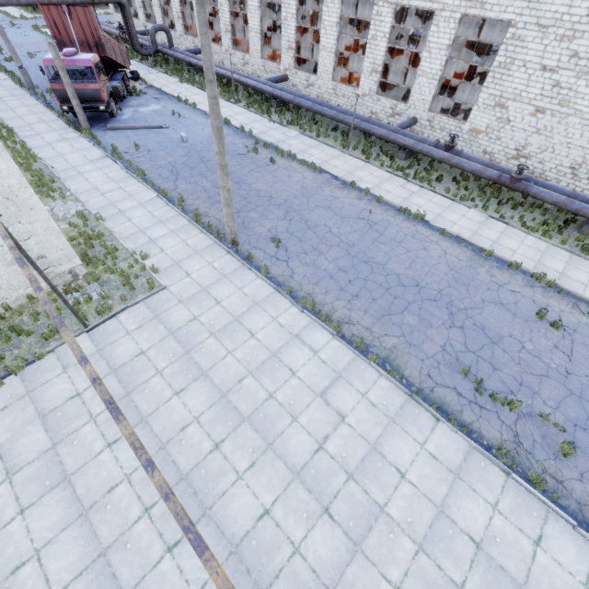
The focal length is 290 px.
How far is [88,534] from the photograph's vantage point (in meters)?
6.62

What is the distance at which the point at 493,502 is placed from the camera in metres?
7.43

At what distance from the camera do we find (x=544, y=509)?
739 cm

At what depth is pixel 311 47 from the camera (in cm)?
3891

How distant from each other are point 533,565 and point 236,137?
24320 millimetres

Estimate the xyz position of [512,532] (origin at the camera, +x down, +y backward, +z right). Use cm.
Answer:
(570, -705, 521)

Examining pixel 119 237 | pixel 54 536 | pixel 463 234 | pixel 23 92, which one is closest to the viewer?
pixel 54 536

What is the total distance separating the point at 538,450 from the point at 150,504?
1042cm

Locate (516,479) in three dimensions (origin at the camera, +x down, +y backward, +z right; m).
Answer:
(4.86, -7.71, 5.82)

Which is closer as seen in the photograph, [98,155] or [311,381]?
[311,381]

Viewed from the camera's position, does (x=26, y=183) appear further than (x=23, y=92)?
No

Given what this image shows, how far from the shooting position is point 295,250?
13305 millimetres

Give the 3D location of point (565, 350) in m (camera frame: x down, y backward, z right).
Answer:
(1.98, -10.49, 9.66)

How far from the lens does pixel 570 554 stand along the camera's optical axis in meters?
6.84

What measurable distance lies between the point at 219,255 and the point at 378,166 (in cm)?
1239

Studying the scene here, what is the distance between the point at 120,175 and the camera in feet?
55.1

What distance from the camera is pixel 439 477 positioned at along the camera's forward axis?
773cm

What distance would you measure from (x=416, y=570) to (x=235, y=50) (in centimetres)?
4082

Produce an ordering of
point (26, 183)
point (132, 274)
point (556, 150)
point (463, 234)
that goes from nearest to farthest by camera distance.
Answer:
1. point (26, 183)
2. point (132, 274)
3. point (463, 234)
4. point (556, 150)

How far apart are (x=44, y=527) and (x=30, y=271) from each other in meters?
5.83

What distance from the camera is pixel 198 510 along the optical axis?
23.0 feet

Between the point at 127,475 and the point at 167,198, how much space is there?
12818 millimetres

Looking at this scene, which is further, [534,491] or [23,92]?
[23,92]
